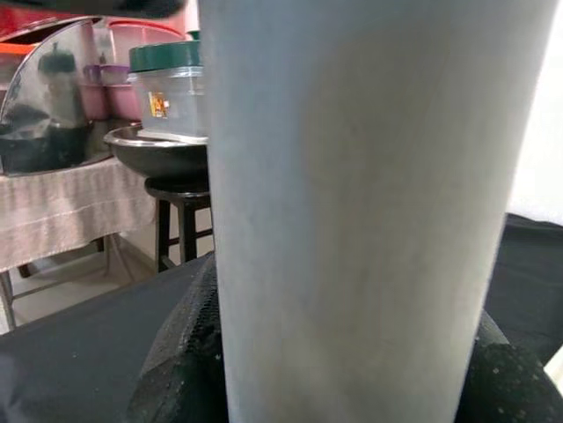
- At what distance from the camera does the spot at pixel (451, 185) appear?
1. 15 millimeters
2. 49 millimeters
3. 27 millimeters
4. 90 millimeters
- 2
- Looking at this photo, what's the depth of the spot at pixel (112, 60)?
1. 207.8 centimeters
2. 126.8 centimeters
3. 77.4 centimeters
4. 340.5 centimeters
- 3
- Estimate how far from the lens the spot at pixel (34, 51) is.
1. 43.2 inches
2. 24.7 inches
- 2
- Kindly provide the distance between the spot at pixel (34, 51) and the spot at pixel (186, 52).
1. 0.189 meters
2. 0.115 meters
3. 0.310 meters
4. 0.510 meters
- 3
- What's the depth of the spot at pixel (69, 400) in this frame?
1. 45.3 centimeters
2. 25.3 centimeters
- 2
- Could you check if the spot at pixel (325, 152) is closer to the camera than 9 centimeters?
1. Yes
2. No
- 1
